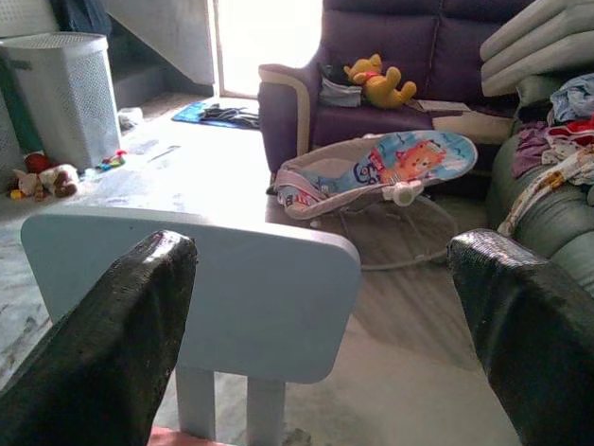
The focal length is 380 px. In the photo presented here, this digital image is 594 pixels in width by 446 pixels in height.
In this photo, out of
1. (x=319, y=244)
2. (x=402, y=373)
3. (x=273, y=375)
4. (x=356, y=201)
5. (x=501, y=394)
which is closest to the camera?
(x=501, y=394)

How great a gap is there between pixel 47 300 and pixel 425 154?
1.16m

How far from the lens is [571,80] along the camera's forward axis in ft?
3.44

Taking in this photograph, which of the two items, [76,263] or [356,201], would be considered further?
[356,201]

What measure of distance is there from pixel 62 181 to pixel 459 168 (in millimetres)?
1482

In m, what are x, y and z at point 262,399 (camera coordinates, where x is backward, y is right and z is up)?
(-0.450, -0.040, -0.206)

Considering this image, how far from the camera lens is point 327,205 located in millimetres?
1137

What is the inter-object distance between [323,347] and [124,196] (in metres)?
1.39

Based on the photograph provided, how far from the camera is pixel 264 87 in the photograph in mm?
1509

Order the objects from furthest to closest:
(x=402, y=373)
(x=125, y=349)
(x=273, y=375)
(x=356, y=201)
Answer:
(x=356, y=201) → (x=402, y=373) → (x=273, y=375) → (x=125, y=349)

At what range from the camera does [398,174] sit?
1306 millimetres

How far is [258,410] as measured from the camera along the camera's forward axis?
45.7 cm

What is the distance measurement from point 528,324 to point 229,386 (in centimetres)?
93.8

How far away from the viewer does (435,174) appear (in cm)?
116.9

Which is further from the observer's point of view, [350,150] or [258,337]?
[350,150]

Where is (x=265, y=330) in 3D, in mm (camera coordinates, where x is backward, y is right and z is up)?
(-402, -33, -113)

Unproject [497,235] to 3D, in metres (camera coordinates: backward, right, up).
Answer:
(-0.092, 0.048, -0.003)

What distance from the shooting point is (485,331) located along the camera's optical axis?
8.6 cm

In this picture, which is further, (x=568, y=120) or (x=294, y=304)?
(x=568, y=120)

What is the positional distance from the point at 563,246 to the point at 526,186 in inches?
9.26

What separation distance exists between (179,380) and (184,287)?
1.379 feet

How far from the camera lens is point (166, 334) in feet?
0.26

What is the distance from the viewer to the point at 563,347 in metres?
0.06
